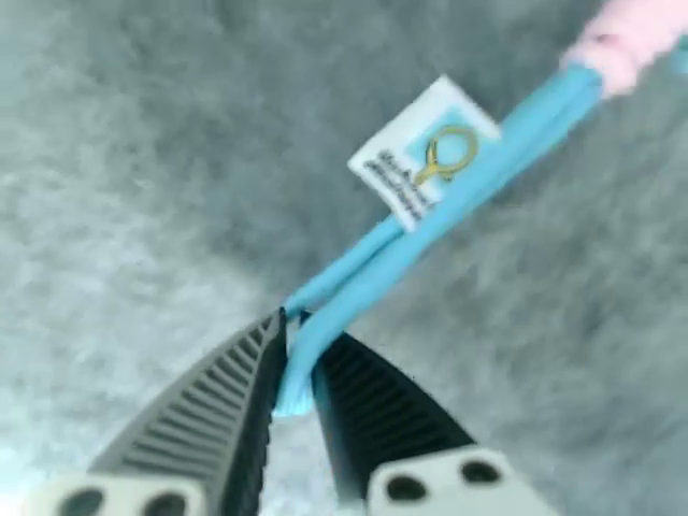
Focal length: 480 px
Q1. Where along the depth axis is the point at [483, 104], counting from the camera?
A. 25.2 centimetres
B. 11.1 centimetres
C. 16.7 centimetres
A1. B.

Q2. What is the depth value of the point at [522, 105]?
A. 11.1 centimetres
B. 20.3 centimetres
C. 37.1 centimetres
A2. A.

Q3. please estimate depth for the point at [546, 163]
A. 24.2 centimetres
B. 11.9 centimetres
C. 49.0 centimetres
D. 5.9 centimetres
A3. B.

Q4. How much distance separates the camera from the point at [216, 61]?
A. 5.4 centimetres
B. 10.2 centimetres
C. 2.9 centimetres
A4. B.

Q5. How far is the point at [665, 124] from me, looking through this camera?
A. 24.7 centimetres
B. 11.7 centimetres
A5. B.

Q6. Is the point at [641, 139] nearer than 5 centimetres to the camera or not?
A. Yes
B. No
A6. B.

